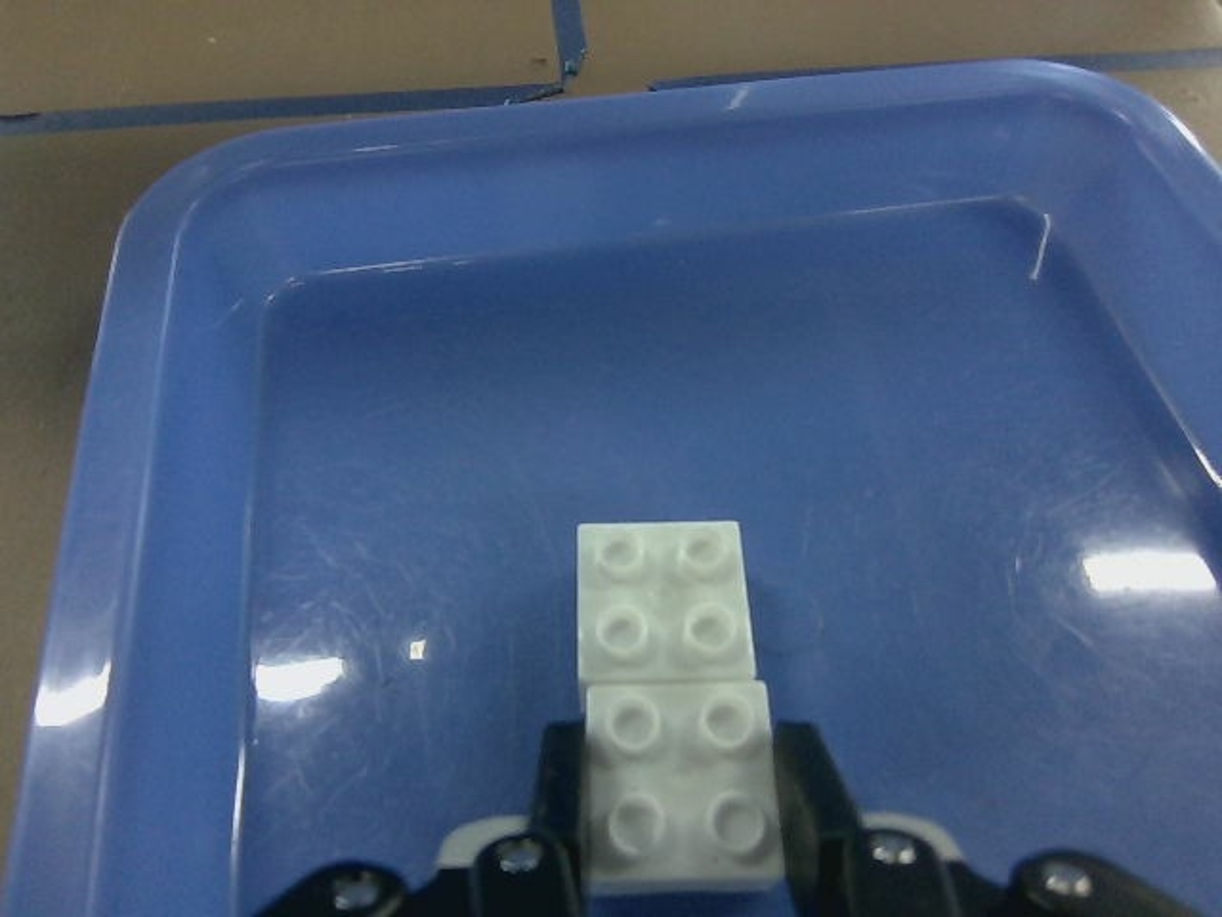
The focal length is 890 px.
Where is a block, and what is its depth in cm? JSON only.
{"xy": [663, 616], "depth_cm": 16.7}
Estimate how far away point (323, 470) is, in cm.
20.6
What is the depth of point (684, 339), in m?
0.229
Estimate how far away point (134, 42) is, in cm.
29.9
